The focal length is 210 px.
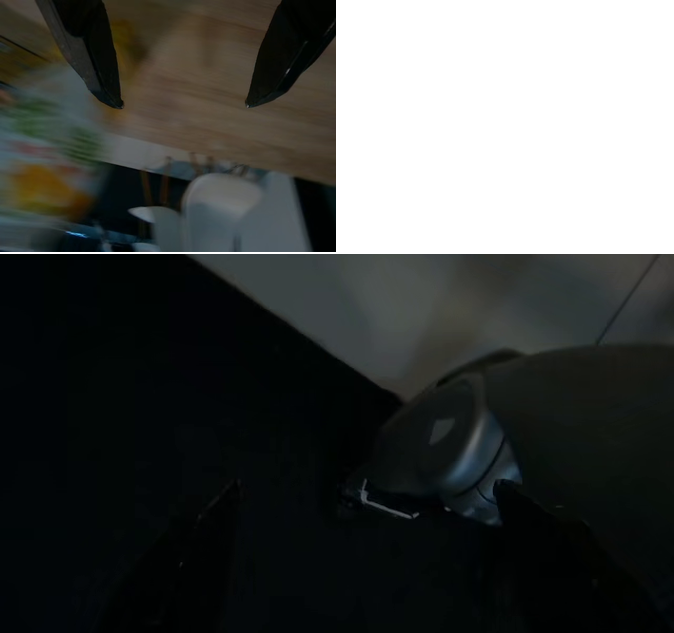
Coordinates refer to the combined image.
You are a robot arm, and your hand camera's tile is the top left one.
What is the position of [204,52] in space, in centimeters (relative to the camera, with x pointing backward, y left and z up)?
(-24.8, -4.1, 9.0)

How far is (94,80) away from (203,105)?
24.5cm

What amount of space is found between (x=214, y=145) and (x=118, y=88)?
30.2cm

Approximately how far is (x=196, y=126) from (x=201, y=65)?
0.12m

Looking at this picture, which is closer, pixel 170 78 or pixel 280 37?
pixel 280 37

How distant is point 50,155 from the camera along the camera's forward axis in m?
0.14

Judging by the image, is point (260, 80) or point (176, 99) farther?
point (176, 99)

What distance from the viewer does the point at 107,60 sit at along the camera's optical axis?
86 millimetres

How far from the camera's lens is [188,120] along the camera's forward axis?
0.34 meters

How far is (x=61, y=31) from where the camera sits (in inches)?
2.48

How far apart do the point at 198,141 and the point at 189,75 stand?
142mm

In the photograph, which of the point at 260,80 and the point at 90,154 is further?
the point at 90,154

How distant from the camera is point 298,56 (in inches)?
2.82

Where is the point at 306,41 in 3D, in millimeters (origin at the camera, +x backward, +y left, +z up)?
(-67, -44, 28)

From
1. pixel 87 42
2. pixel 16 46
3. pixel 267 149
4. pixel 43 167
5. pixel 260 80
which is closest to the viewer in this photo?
pixel 87 42

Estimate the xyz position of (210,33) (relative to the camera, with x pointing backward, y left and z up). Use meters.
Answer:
(-0.230, -0.045, 0.105)

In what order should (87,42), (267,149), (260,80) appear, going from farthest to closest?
(267,149)
(260,80)
(87,42)

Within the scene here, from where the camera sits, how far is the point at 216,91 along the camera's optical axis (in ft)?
0.94

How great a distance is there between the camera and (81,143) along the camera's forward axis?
15.1cm

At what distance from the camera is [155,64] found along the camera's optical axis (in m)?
0.27

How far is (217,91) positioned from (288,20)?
0.700 ft

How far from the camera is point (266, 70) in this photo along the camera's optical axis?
91 mm
